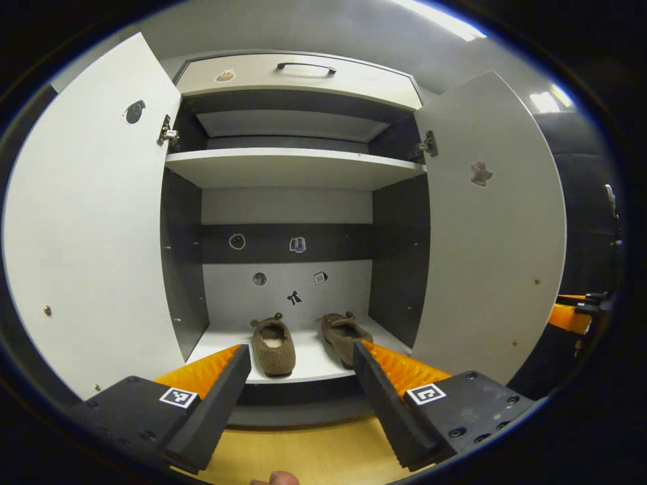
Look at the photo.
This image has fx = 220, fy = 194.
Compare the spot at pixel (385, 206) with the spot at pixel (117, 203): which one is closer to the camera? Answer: The spot at pixel (117, 203).
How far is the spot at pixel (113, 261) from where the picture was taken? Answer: 15 cm.
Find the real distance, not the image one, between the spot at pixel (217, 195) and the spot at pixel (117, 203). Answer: 40 cm.
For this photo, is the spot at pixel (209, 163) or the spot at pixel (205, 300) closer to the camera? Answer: The spot at pixel (209, 163).
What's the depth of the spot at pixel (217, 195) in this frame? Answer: 53 cm.
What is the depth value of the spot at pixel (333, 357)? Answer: 41 cm.
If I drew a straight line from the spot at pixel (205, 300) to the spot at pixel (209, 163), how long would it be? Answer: 42 cm.
